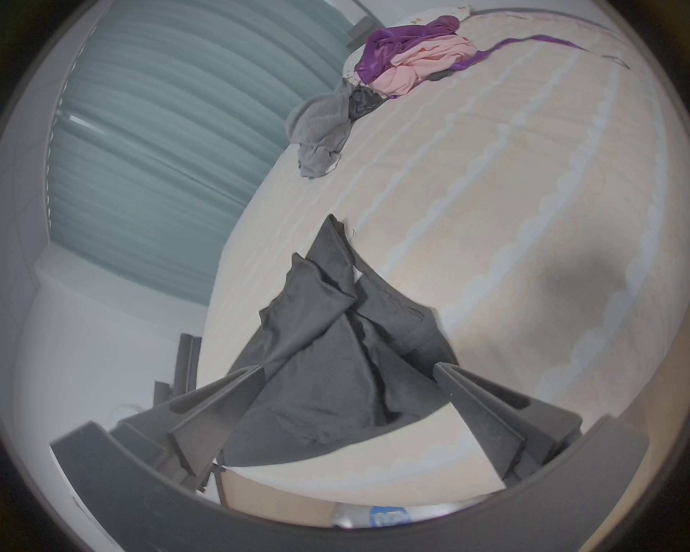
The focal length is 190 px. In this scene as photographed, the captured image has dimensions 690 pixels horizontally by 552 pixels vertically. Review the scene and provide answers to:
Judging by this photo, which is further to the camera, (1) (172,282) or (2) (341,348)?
(1) (172,282)

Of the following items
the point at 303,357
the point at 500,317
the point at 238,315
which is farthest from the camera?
the point at 238,315

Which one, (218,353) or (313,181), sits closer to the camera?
(313,181)

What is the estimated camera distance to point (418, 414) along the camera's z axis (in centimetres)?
10.3

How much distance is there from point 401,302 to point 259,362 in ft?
0.824

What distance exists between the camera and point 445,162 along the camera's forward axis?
0.528 feet

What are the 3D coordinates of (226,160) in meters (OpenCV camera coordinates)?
(-0.930, -0.913, 1.171)

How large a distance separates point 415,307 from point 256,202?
1.081 metres

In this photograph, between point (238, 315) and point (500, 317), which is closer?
point (500, 317)

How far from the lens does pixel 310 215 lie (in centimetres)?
33.2

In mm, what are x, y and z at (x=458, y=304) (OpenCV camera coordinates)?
(80, 20, 118)

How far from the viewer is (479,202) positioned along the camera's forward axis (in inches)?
4.97

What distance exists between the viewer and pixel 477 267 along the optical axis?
0.115 metres

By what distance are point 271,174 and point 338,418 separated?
1.162 m

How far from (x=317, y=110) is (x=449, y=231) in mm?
411

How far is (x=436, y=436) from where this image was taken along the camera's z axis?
9.2 cm

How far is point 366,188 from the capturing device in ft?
0.792

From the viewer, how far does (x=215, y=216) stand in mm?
1456

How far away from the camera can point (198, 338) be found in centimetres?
190.0

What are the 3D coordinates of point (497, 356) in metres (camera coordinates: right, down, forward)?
(0.093, 0.049, 0.088)

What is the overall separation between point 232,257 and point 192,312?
6.324 feet

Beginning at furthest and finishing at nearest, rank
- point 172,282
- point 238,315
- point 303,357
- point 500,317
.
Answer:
point 172,282 → point 238,315 → point 303,357 → point 500,317

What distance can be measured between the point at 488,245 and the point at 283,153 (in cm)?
127.1
